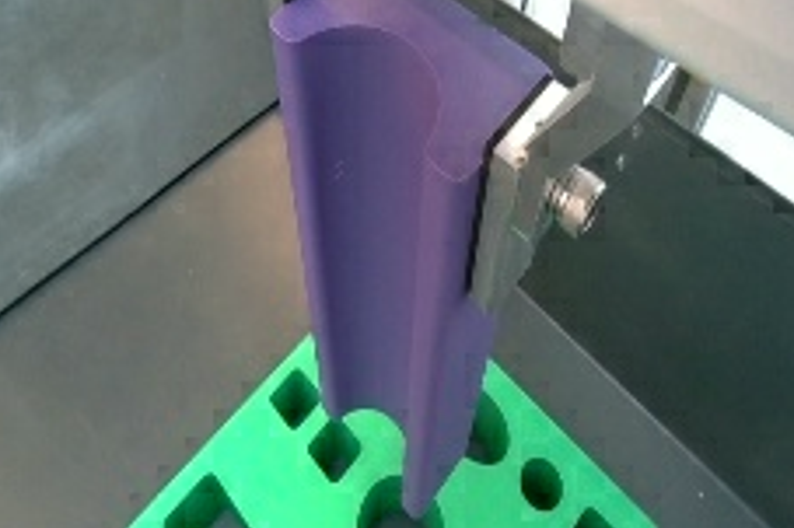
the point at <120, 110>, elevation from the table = 4.7 cm
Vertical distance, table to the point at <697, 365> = 5.4 cm
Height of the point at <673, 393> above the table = 2.5 cm
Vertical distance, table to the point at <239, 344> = 0.0 cm
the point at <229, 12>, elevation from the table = 5.5 cm
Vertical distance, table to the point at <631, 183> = 12.1 cm
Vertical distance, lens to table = 37.3 cm
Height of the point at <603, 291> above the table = 4.9 cm
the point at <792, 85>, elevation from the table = 33.1 cm
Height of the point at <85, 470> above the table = 0.0 cm
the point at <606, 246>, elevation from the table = 7.7 cm
